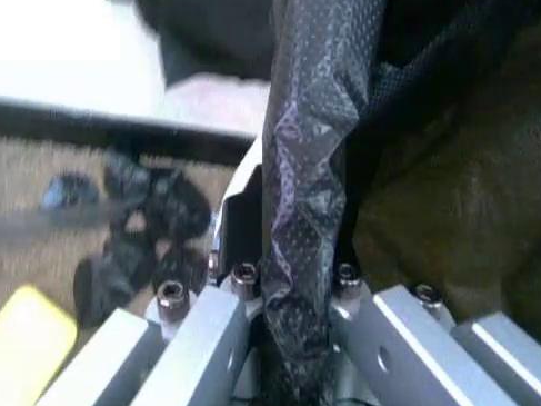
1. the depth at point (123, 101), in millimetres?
Roughly 414 millimetres from the viewpoint.
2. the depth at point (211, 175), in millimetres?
Roughly 516 millimetres from the viewpoint.
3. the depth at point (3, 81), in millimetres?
Roughly 354 millimetres from the viewpoint.
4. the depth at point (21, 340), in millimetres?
Roughly 320 millimetres from the viewpoint.
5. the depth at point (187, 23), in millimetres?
Roughly 253 millimetres from the viewpoint.
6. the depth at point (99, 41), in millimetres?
Roughly 348 millimetres from the viewpoint.
